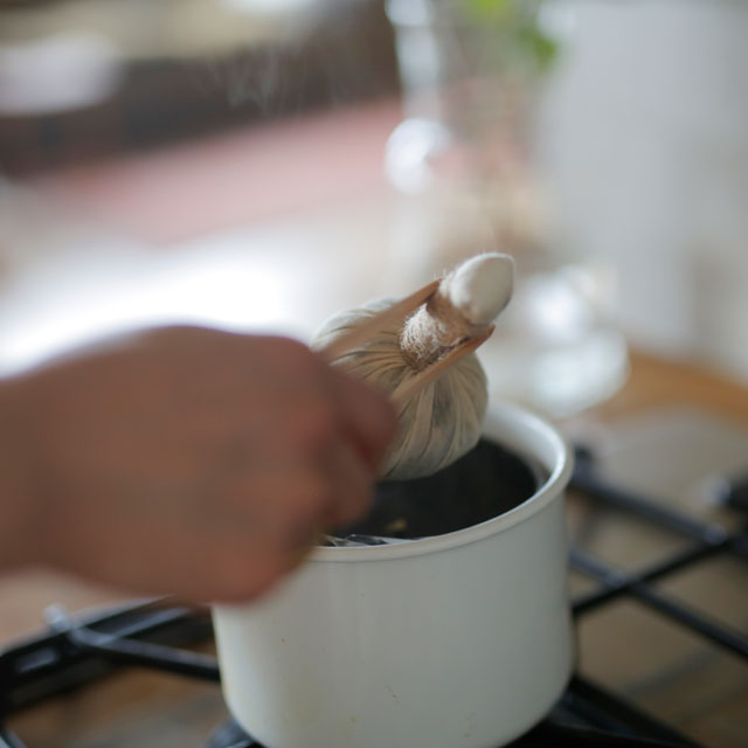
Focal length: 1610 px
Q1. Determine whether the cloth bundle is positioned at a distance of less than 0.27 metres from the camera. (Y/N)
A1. N

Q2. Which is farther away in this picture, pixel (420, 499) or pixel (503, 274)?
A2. pixel (420, 499)

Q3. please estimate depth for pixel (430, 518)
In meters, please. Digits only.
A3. 0.656

